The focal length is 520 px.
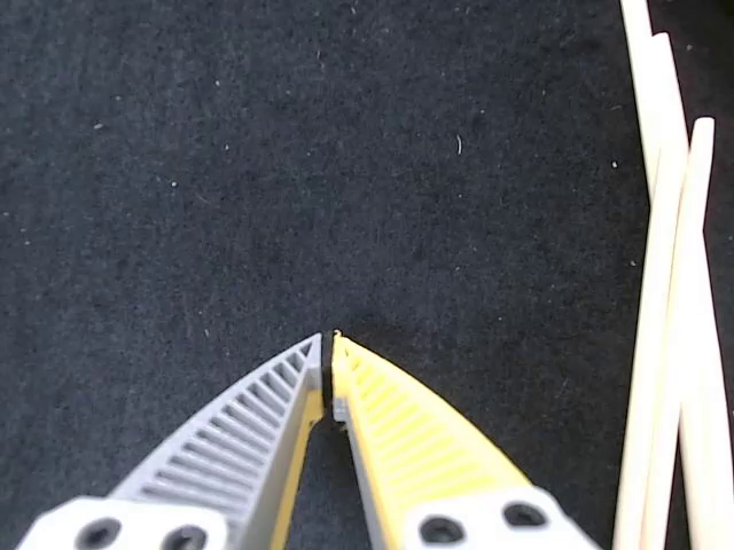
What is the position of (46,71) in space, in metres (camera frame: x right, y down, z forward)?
(-0.086, -0.055, 0.140)

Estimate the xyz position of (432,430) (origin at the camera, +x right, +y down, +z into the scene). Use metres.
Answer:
(0.012, 0.029, 0.096)

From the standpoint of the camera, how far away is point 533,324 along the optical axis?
0.137 meters

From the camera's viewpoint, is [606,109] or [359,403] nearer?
[359,403]

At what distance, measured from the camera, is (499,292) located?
0.138 meters

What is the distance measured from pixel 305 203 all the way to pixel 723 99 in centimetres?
12.1

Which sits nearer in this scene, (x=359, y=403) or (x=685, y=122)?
(x=359, y=403)

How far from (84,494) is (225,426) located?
0.061m

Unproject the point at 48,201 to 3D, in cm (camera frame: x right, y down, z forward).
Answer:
(-8.3, -1.9, 13.6)

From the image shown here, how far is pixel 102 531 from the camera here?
0.234 feet

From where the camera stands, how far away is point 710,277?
0.451ft

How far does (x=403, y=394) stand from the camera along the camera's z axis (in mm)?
106

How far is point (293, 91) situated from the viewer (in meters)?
0.142

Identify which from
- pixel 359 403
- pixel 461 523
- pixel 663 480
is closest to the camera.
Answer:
pixel 461 523

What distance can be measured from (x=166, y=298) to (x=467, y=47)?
0.106 m

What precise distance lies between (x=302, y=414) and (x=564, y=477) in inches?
2.85

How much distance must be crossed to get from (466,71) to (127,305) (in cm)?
11.0

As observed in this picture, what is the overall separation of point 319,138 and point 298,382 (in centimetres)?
6.8

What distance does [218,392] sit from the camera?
0.132 m

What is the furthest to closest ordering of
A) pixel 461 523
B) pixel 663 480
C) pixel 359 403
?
pixel 663 480 → pixel 359 403 → pixel 461 523

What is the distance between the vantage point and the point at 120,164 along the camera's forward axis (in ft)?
0.452

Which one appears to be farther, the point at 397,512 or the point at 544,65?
the point at 544,65

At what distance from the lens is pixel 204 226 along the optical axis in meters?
0.137
